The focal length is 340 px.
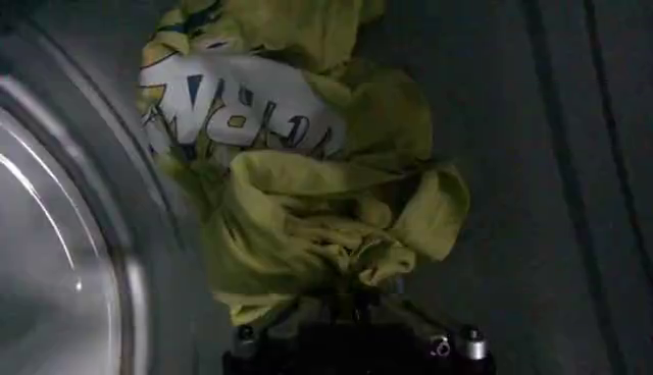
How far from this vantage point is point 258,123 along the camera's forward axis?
0.566 feet

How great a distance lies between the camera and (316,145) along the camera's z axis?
177 mm

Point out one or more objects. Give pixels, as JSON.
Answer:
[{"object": "clothes", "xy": [307, 194]}]
